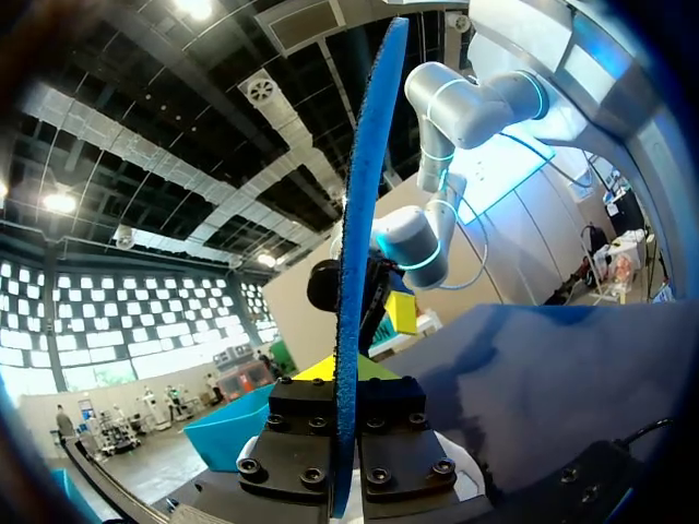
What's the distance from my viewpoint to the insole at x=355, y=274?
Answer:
about 2.5 in
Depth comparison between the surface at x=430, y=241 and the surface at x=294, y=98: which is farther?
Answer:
the surface at x=294, y=98
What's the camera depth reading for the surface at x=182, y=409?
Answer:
about 181.4 in
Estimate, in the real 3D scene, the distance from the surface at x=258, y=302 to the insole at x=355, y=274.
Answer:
about 349.6 in
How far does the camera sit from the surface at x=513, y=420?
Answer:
about 7.1 in
